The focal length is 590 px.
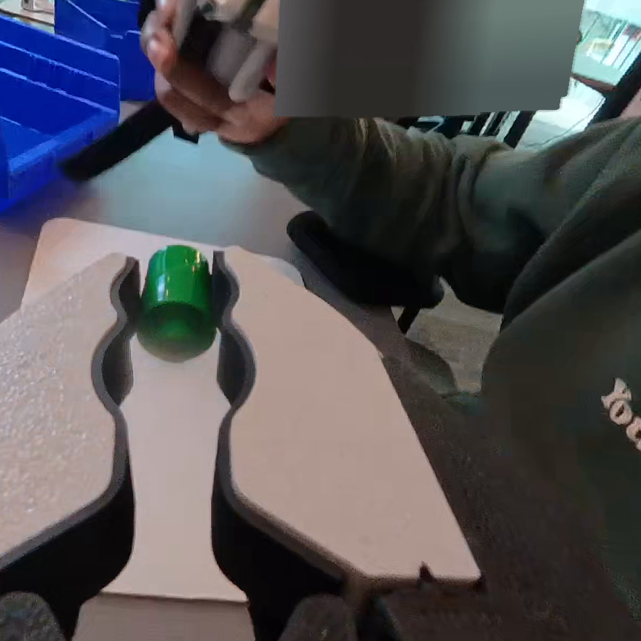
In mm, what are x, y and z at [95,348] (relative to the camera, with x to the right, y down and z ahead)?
(-37, 5, 90)

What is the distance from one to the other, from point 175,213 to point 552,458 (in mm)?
361

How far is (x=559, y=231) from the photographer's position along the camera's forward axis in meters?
0.451

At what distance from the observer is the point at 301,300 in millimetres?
111

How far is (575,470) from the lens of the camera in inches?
14.64

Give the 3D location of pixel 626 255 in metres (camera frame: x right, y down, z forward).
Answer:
(0.172, -0.041, 0.406)

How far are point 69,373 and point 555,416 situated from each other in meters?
0.361

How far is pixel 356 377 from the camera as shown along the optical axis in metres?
0.096

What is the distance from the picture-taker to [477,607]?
0.223 feet

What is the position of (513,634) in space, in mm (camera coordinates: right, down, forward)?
(18, 31, 67)

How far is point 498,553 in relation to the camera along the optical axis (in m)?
0.074

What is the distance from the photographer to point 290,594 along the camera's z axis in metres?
0.072

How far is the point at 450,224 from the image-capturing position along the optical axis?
0.523 m

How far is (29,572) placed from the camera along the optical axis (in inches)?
2.37
